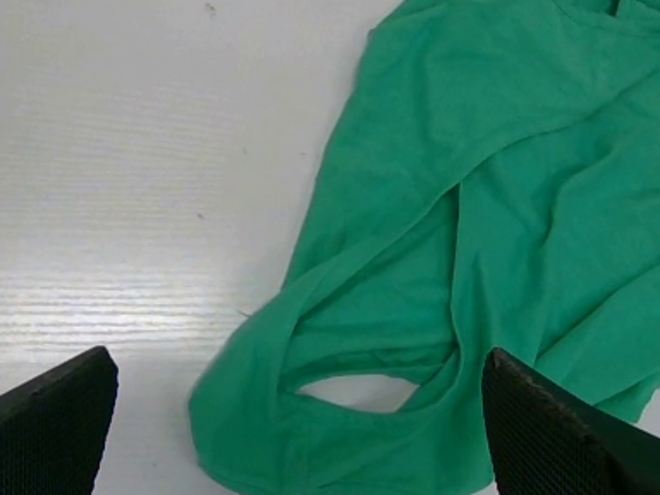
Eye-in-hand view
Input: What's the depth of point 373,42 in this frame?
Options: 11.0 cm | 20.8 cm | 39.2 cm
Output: 39.2 cm
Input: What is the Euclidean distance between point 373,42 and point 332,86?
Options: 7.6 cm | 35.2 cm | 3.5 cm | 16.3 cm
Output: 3.5 cm
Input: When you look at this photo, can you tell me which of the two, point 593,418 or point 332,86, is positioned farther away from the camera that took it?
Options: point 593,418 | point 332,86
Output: point 332,86
